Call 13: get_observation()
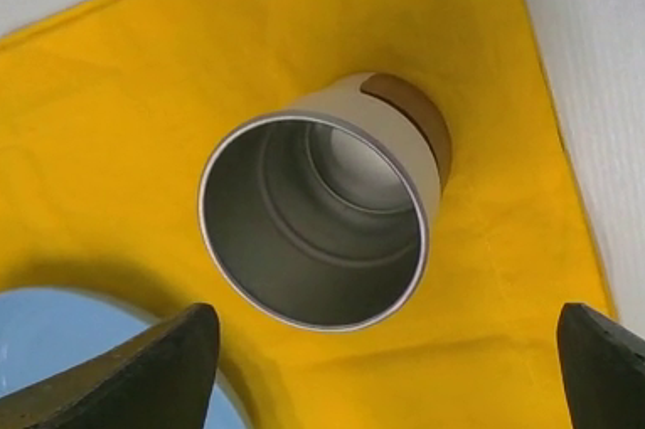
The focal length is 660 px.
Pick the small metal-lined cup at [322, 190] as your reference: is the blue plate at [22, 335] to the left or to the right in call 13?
left

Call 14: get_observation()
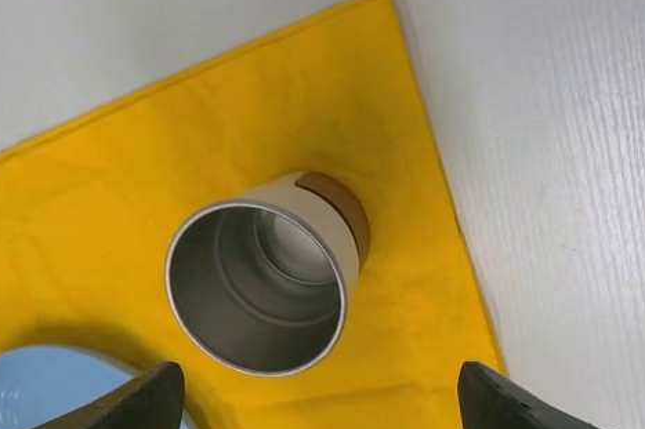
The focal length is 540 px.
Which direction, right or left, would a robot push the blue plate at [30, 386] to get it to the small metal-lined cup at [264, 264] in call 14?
right

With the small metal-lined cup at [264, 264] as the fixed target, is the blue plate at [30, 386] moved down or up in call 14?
up

